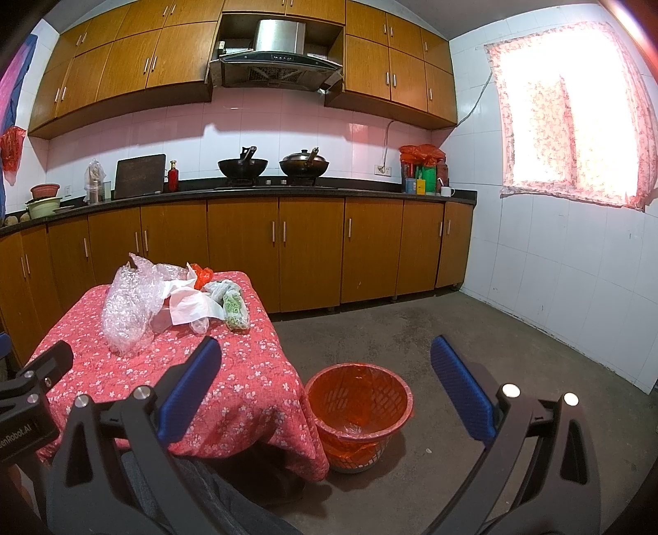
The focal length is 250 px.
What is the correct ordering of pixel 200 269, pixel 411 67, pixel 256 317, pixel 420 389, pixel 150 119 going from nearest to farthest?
pixel 256 317, pixel 200 269, pixel 420 389, pixel 150 119, pixel 411 67

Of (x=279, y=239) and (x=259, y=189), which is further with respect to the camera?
(x=279, y=239)

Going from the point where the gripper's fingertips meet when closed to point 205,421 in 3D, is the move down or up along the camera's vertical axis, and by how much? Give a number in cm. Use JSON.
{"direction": "down", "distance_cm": 16.4}

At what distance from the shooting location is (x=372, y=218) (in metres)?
1.505

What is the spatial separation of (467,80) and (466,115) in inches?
14.78

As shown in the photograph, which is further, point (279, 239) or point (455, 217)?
point (455, 217)

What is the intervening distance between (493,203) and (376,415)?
1749mm

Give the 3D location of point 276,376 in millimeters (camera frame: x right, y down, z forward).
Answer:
(-73, 154, 333)

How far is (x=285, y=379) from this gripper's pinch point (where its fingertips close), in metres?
0.243

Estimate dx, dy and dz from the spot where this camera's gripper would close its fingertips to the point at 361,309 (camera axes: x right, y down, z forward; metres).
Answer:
(0.230, 0.242, 1.551)

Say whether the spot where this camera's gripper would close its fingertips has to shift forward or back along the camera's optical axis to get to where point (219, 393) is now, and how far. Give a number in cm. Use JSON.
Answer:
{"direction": "forward", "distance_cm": 15.7}

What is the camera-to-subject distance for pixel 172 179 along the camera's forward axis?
56.82 inches

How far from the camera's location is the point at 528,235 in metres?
1.342

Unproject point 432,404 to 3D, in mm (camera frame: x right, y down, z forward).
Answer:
(419, 541, 835)

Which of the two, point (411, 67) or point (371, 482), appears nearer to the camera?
point (371, 482)

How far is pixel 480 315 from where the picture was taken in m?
1.548

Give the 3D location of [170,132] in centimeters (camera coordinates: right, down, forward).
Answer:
(-115.7, -100.2, 139.9)

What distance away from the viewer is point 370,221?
1503 mm

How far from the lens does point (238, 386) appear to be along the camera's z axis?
302mm

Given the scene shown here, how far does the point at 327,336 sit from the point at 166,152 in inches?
66.58

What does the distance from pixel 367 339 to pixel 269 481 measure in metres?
1.019

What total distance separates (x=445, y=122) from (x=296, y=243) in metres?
1.728

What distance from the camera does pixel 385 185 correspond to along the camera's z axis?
6.877 ft

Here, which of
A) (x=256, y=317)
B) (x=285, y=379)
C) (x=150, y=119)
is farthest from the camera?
(x=150, y=119)

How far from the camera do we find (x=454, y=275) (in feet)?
6.210

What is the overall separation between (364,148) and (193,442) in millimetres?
2168

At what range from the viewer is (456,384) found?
0.086 metres
